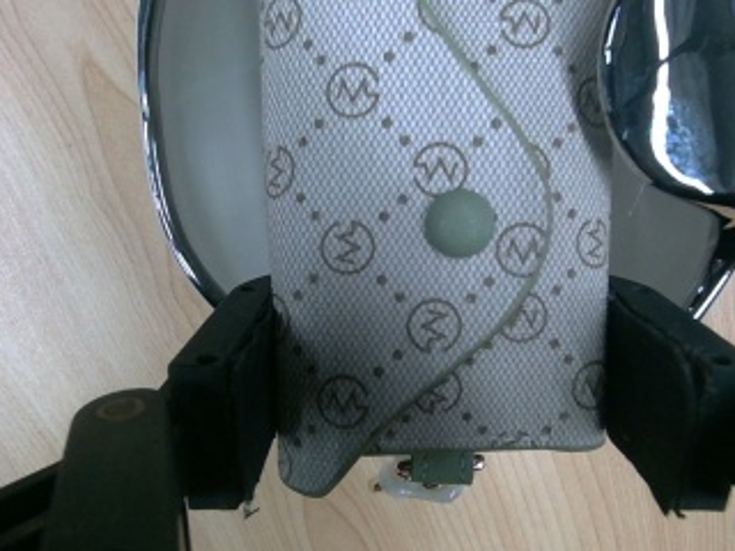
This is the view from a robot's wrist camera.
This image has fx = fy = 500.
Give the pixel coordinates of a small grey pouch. (432, 230)
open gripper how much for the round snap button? 0.4 in
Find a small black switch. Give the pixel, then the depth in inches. Not in the image
